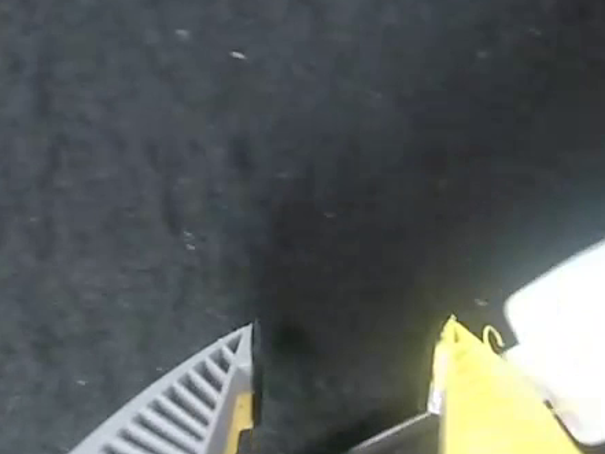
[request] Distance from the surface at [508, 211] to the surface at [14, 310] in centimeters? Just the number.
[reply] 10.1
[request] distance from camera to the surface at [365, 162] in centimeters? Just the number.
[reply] 12.1
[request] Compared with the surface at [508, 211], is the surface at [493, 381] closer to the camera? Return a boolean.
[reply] True
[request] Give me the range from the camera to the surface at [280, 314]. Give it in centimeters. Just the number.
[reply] 12.6
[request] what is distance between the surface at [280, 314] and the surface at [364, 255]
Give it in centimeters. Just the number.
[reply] 2.1
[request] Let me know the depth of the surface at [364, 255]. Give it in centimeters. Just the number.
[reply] 12.4
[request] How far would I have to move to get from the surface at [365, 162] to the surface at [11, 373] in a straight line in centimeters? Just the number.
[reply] 8.5
